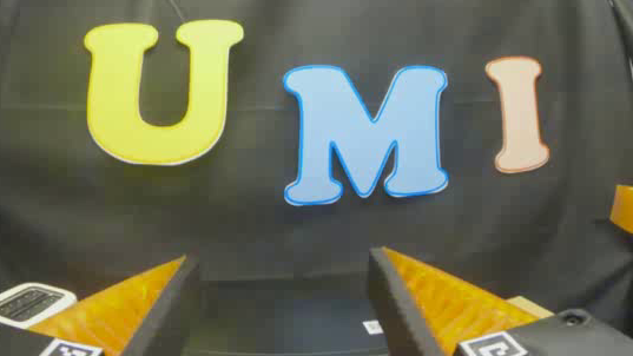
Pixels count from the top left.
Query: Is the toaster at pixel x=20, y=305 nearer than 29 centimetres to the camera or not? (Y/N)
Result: N.
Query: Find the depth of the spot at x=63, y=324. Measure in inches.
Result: Roughly 3.6 inches.
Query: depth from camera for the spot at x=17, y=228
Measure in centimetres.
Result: Roughly 67.4 centimetres.
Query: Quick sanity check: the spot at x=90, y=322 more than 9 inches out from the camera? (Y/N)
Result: N.
